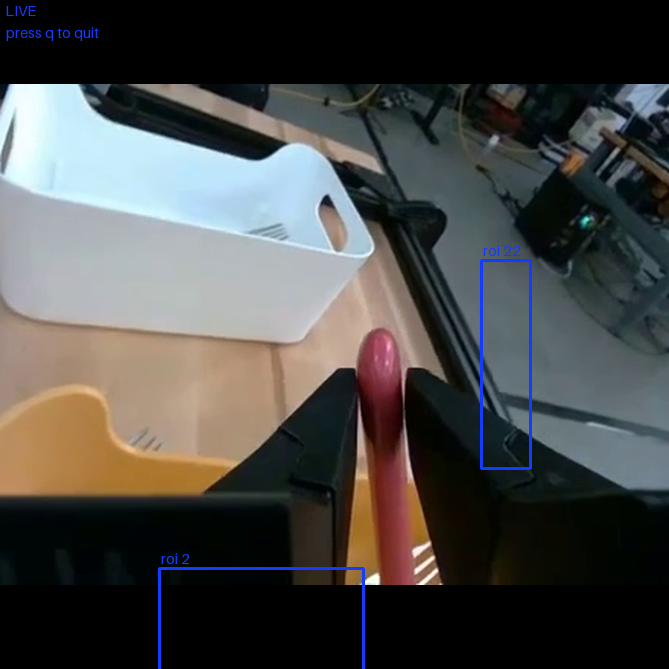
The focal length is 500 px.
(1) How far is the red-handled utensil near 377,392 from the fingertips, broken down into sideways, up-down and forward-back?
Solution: left: 4 mm, then up: 5 mm, then back: 8 mm
